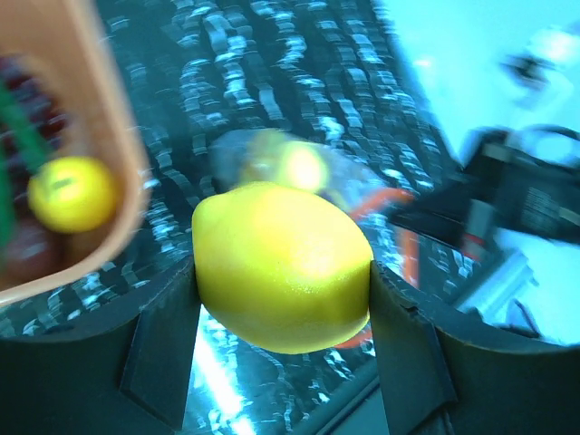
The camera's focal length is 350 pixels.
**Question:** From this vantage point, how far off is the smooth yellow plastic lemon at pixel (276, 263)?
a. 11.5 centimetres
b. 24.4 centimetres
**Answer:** a.

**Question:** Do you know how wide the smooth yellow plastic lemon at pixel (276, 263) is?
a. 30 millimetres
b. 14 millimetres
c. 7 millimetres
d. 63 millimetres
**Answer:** d.

